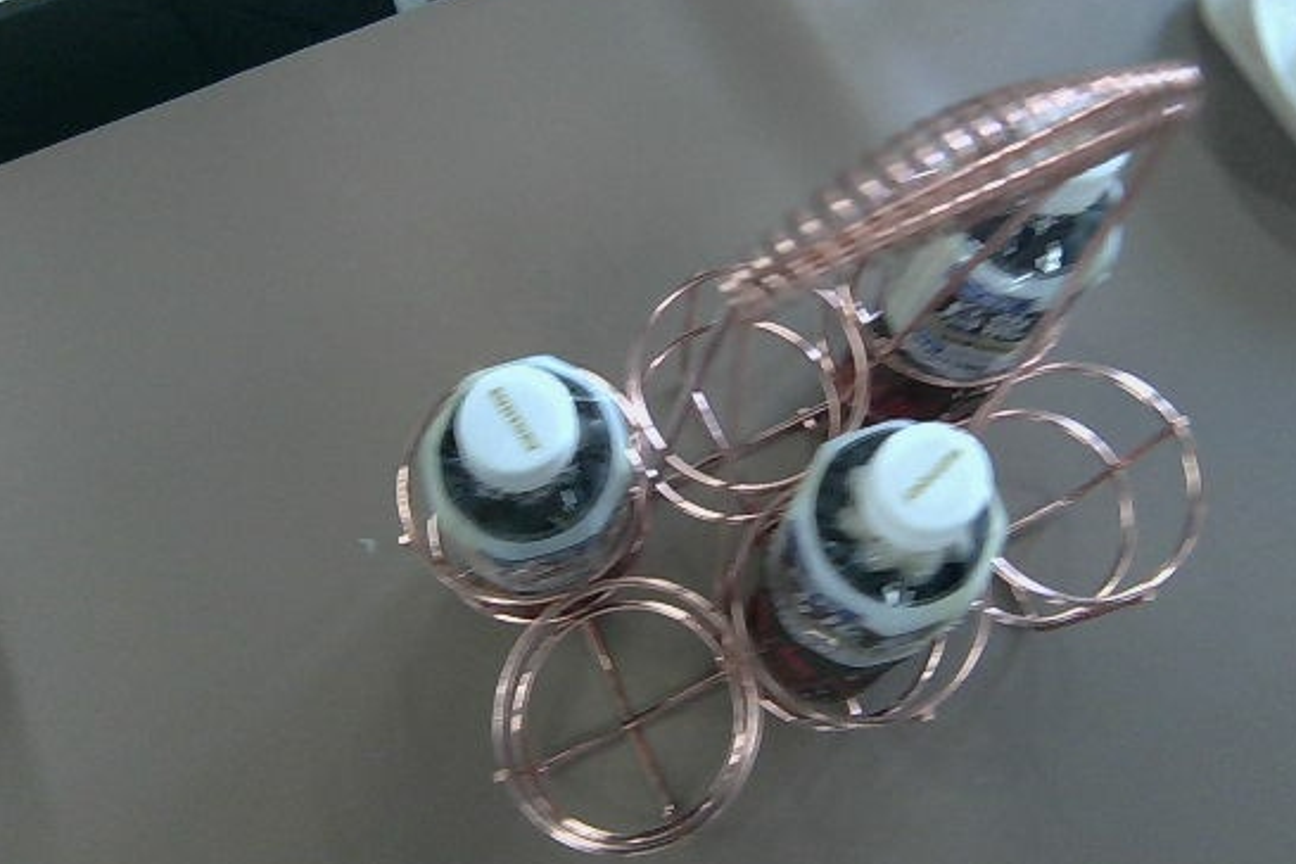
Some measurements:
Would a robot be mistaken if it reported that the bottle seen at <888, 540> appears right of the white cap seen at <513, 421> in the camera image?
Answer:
No
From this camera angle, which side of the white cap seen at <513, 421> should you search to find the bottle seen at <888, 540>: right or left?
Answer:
Right
